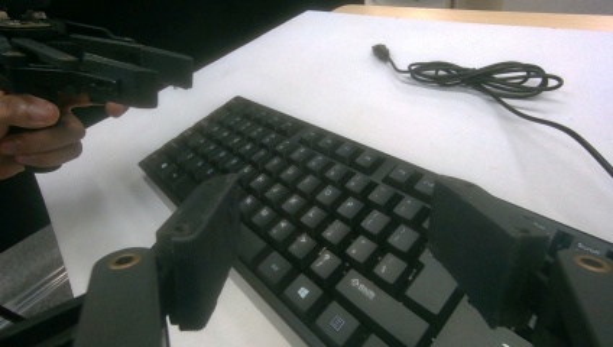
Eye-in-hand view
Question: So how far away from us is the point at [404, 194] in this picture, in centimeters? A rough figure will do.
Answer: About 20 cm.

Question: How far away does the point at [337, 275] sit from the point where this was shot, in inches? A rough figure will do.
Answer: The point at [337, 275] sits about 7 in away.

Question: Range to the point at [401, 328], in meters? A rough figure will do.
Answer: It's roughly 0.14 m from the lens.

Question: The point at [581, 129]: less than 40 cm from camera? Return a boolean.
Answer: True

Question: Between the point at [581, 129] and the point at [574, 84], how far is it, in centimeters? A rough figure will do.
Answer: Roughly 6 cm.

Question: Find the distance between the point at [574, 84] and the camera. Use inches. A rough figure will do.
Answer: 10 in, roughly.

